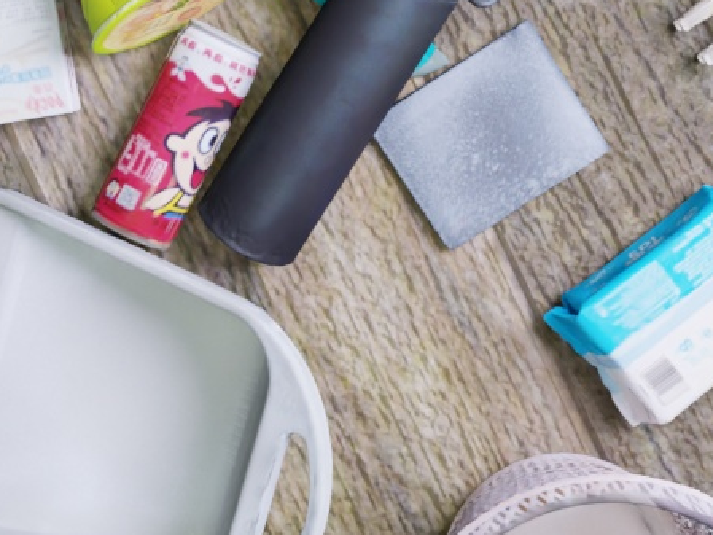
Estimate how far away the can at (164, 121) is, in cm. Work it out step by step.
Edge pixels: (228, 34), (126, 237)
Actual span ~ 13.7 cm
Span in pixels = sqrt((228 - 126)**2 + (237 - 34)**2) = 227 px
Focal length ~ 1460 px
Depth = focal length * actual span / span in pixels = 1460 * 13.7 / 227 = 88.1 cm
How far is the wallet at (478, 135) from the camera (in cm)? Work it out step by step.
Edge pixels: (406, 188), (570, 85)
Actual span ~ 12.0 cm
Span in pixels = sqrt((570 - 406)**2 + (188 - 85)**2) = 194 px
Depth = focal length * actual span / span in pixels = 1460 * 12.0 / 194 = 90.3 cm
